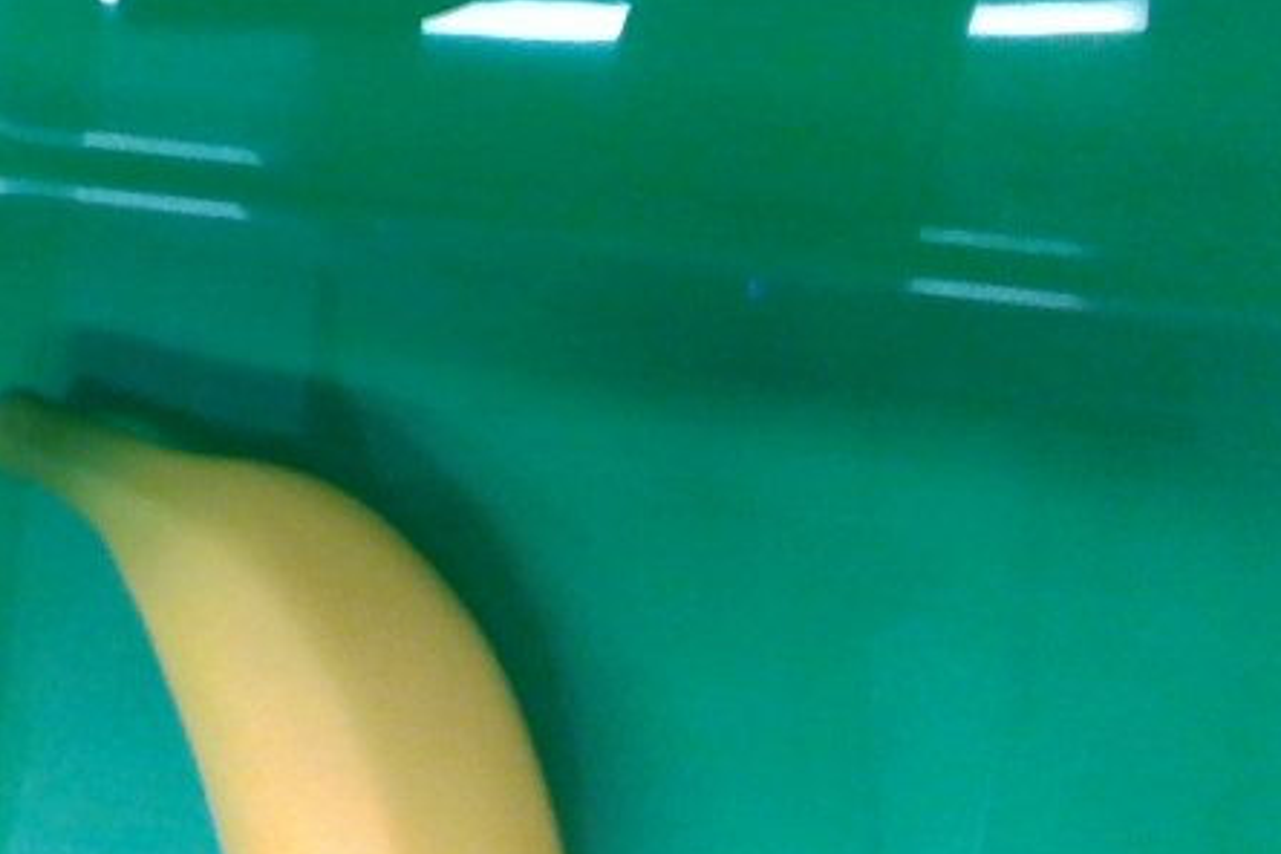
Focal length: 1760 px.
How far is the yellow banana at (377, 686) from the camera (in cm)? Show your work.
Actual size: about 3.6 cm
Edges: (198, 768), (482, 639)
Size in the image = sqrt((482 - 198)^2 + (768 - 639)^2) = 312 px
Distance from the camera = focal length * actual size / size in the image = 1760 * 3.6 / 312 = 20.3 cm
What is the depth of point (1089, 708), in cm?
22.1
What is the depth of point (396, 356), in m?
0.222
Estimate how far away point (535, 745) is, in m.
0.224
